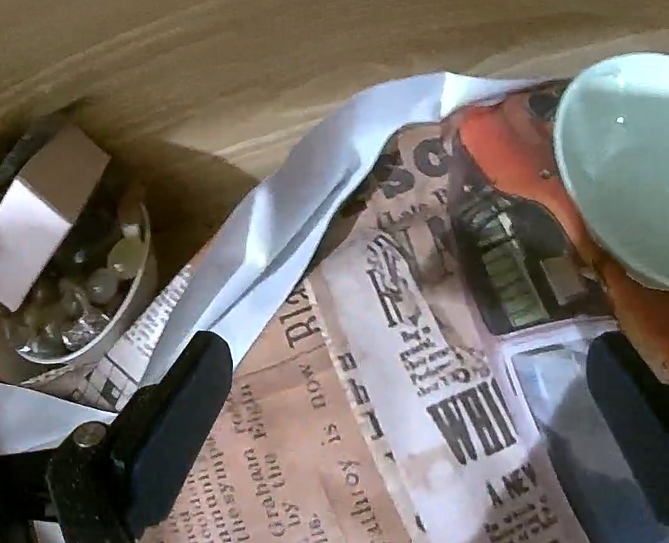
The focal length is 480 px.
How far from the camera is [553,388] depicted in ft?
0.62

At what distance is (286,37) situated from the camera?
0.690 feet

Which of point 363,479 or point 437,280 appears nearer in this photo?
point 363,479

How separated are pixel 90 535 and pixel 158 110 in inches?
8.48

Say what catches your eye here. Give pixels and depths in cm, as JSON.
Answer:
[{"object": "pale green bowl", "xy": [664, 177], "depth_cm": 21.6}, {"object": "loose white paper strip", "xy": [287, 215], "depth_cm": 23.4}]

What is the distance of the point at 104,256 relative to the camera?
0.701 feet

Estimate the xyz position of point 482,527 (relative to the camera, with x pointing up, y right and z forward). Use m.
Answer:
(-0.107, 0.055, 0.166)

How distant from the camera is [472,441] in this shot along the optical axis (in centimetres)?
18.7

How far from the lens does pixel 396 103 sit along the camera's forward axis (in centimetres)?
25.5

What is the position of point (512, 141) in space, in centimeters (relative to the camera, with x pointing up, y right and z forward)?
(7.9, 10.9, 26.8)

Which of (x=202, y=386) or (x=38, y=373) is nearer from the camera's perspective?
(x=202, y=386)

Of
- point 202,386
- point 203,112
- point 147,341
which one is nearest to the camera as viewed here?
point 202,386

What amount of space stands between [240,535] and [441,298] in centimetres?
14.7

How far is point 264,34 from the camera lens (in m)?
0.21

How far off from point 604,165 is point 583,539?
0.628ft

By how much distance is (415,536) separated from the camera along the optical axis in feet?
0.56

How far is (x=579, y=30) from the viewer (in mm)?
234

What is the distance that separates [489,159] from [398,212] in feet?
0.22
